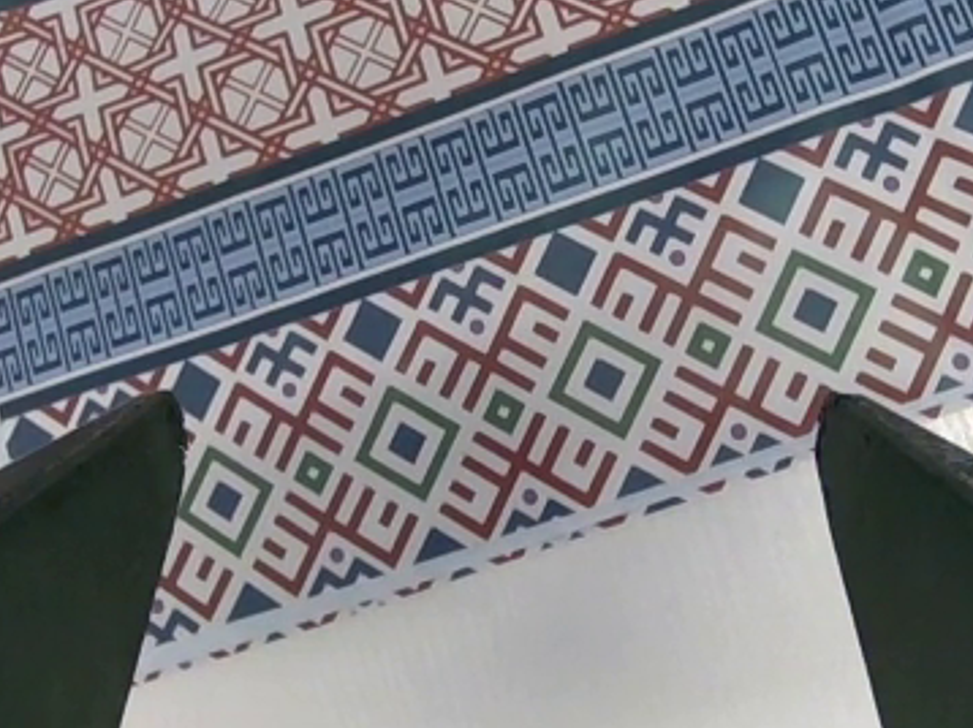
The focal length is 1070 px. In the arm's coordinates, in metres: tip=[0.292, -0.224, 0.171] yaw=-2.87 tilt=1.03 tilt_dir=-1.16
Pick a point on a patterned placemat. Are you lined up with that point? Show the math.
Patterned placemat: pixel (778, 25)
Spot straight below the gripper: (633, 425)
Gap right in the image ≈ 0.043 m
Gap up in the image ≈ 0.114 m
Image right, in the arm's axes = (cos(yaw), sin(yaw)) = (cos(-2.87), sin(-2.87)) = (-0.963, -0.268)
Image up, in the arm's axes = (-sin(yaw), cos(yaw)) = (0.268, -0.963)
Move = gap right × image right + gap up × image up = 0.043 × (-0.963, -0.268) + 0.114 × (0.268, -0.963) = (-0.011, -0.121) m
Goal = tip + move = (0.292, -0.224) + (-0.011, -0.121) = (0.281, -0.345) m
Distance to move = √((-0.011)² + (-0.121)²) = 0.121 m
Lined up (within 0.02 m)? 0.121 ≥ 0.02, so no
